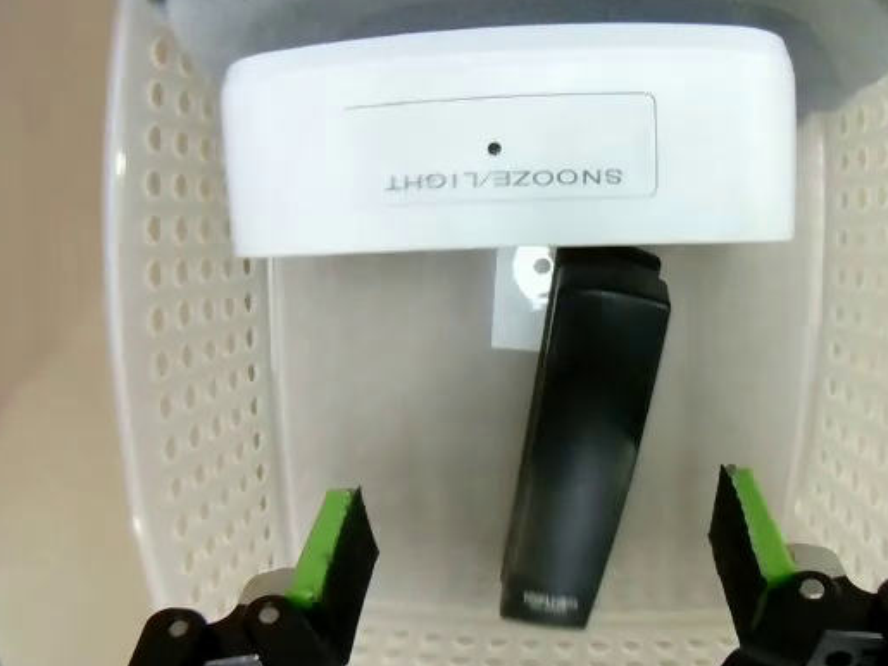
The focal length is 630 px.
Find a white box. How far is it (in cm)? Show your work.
Position in the image: (509, 142)
Endpoints: (506, 27), (512, 246)
Size in the image = √((512 - 506)² + (246 - 27)²) = 219 px
Physical size ≈ 4.6 cm
Distance from the camera = focal length × physical size / size in the image = 630 × 4.6 / 219 = 13.2 cm
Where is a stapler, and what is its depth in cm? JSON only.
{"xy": [585, 435], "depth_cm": 16.3}
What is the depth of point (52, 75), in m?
0.215
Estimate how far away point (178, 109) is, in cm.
14.7
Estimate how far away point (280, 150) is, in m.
0.129
